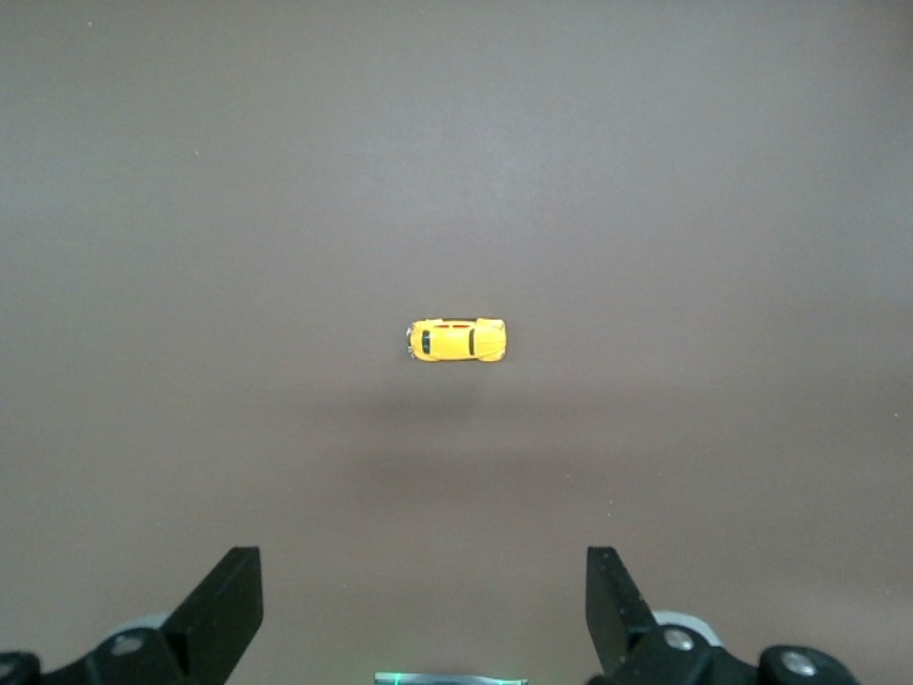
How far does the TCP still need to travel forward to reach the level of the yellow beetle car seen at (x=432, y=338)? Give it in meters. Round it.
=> Around 0.44 m to go.
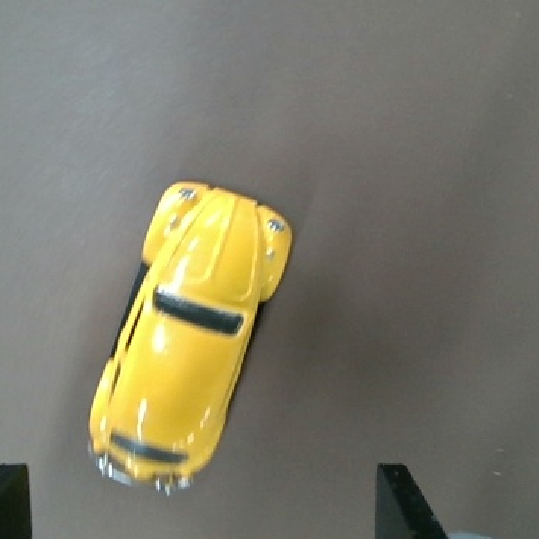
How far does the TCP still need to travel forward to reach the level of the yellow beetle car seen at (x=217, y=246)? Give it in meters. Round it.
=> Around 0.03 m to go.
